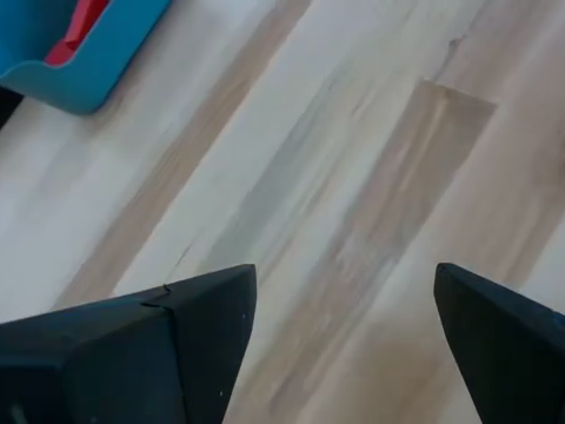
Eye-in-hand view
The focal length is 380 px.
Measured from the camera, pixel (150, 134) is 259 mm away.
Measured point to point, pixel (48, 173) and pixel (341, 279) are 244 mm apart.
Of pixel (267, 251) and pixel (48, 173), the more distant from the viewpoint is pixel (48, 173).
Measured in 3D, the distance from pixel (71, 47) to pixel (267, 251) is 222 mm.
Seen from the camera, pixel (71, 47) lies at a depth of 286 mm.
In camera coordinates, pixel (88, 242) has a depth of 250 mm.
